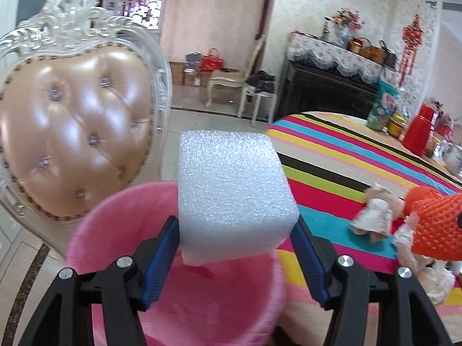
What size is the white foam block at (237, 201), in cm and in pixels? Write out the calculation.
Actual span ≈ 7.6 cm
Endpoints: (234, 132), (241, 257)
Apparent span = √((241 - 234)² + (257 - 132)²) = 125 px
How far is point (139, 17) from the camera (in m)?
2.365
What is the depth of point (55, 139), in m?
0.305
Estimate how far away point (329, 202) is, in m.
0.374
